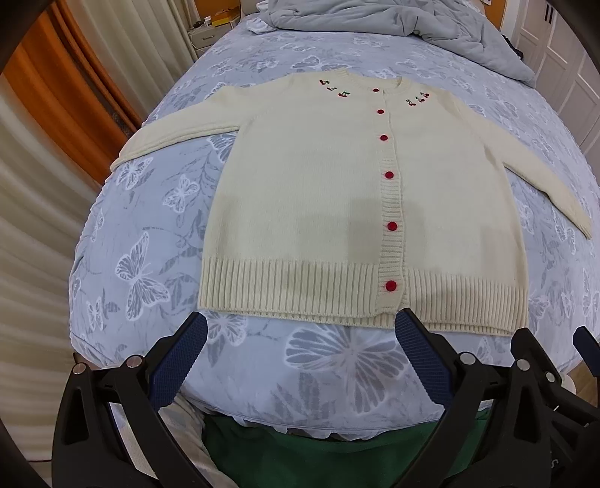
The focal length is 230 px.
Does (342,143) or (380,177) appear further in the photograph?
(342,143)

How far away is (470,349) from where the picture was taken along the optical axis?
0.211m

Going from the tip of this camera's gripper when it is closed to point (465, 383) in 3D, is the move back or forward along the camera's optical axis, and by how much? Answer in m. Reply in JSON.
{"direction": "back", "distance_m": 0.081}

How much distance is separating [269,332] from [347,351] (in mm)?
92

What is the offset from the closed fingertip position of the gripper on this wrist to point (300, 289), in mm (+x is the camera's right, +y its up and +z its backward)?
(2, -17, -133)

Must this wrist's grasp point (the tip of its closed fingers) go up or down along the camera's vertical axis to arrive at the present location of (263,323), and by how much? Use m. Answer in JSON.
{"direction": "down", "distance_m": 0.058}

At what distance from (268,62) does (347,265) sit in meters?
0.624

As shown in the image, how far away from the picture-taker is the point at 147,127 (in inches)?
17.51

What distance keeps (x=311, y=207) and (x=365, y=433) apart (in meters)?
0.301

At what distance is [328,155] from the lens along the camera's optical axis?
336mm

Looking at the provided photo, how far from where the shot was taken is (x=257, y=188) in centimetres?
32.6

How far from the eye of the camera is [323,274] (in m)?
0.265

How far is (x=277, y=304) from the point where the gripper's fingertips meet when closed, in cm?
13.7

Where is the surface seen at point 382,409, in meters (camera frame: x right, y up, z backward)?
(0.097, -0.193, -0.205)

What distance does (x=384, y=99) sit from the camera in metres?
0.396

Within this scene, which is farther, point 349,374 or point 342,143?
point 342,143

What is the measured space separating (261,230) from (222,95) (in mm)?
398

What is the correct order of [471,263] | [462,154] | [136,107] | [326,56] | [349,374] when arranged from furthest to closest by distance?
[136,107] → [326,56] → [462,154] → [471,263] → [349,374]

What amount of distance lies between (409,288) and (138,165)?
0.549 meters

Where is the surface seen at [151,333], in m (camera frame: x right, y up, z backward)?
(-0.210, -0.126, -0.261)

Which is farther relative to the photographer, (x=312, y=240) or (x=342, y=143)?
(x=342, y=143)

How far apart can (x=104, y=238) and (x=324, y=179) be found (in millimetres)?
429

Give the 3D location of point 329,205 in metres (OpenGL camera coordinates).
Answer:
(0.039, 0.049, -0.295)

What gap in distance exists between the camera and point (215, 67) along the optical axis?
1.804 feet

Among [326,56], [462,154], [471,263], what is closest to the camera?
[471,263]

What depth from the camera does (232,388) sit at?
23.1 centimetres

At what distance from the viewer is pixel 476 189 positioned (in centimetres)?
29.4
